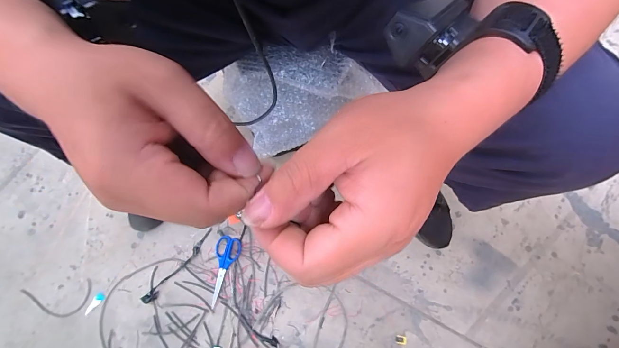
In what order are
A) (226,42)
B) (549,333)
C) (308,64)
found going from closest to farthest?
(226,42) < (308,64) < (549,333)

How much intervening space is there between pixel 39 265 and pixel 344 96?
823 millimetres

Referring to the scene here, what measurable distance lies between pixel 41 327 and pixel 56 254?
16.9 centimetres

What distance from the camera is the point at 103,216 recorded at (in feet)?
2.349

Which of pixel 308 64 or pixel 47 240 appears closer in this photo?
pixel 308 64

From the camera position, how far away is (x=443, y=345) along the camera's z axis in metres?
0.669

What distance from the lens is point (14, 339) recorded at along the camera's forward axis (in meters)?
0.693

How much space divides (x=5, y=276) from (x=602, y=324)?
1411 millimetres

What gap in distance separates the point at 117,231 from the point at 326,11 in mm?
699

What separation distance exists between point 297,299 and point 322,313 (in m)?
0.064

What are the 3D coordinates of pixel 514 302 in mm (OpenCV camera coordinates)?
(474, 297, 680)

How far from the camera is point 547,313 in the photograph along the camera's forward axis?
66.9 centimetres

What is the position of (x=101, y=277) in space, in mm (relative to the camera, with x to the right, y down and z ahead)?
(-501, 249, 708)

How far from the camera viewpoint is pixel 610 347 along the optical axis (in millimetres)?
650

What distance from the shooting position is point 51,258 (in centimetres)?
71.1

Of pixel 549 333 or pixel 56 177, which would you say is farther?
pixel 56 177

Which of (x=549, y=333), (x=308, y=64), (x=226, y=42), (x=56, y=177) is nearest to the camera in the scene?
(x=226, y=42)

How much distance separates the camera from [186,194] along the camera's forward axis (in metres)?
0.131

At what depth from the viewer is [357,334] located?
675mm

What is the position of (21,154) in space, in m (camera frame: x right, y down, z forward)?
(-0.740, -0.049, 0.756)

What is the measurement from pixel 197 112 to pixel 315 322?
2.156ft

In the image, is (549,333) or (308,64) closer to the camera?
(308,64)

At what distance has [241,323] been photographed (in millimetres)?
678
